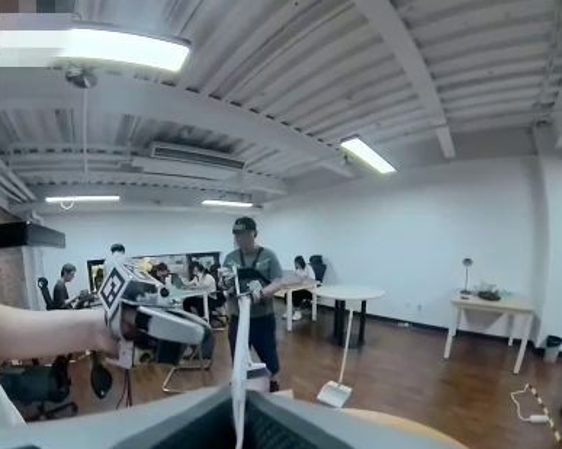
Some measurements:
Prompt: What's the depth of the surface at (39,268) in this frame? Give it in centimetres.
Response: 276.6 centimetres

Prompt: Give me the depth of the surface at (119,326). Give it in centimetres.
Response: 21.7 centimetres

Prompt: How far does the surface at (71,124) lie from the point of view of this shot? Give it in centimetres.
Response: 180.0 centimetres

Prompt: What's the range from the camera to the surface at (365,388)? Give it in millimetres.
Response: 1786 millimetres

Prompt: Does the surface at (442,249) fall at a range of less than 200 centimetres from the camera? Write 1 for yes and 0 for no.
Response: 0

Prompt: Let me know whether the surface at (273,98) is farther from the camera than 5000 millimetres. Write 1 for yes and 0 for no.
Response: 0

